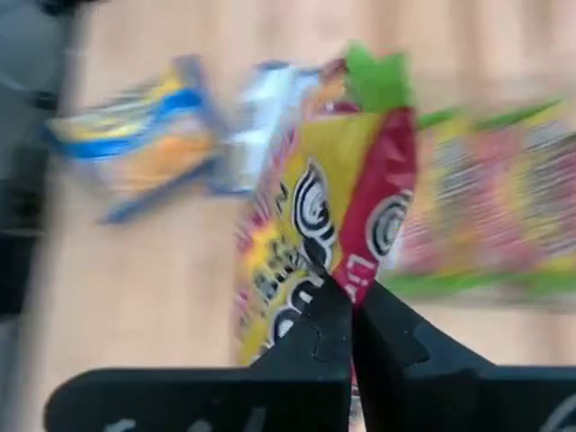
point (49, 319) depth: 37.0 centimeters
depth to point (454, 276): 28.7 centimeters
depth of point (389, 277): 30.8 centimeters
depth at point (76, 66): 43.3 centimeters
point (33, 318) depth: 37.3 centimeters
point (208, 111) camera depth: 36.9 centimeters
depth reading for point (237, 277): 35.6 centimeters
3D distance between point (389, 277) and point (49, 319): 31.0 centimeters
